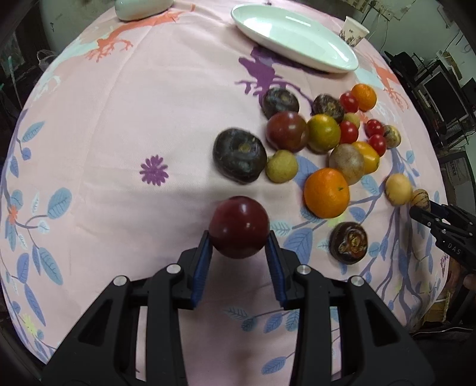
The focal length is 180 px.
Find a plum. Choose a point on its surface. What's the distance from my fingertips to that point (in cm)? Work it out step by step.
Where the fingertips would meet: at (237, 236), depth: about 13.1 cm
Plum: at (239, 227), depth: about 9.4 cm
Ahead = object depth - fingertip depth = 9.4 - 13.1 = -3.7 cm
Right of the fingertips: about 0.1 cm
Down from the fingertips: about -1.5 cm
Distance = sqrt(ahead^2 + right^2 + down^2) = sqrt((-3.7)^2 + 0.1^2 + (-1.5)^2) = 4.0 cm
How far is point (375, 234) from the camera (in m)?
0.169
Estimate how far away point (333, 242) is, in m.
0.148
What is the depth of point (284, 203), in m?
0.158
